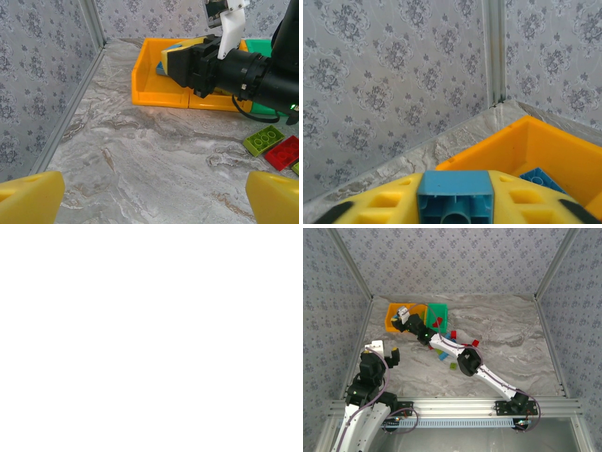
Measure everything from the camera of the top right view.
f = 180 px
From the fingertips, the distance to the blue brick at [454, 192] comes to 2.0 cm.
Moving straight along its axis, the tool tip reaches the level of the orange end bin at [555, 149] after 10.5 cm.
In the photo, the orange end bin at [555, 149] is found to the right of the gripper.
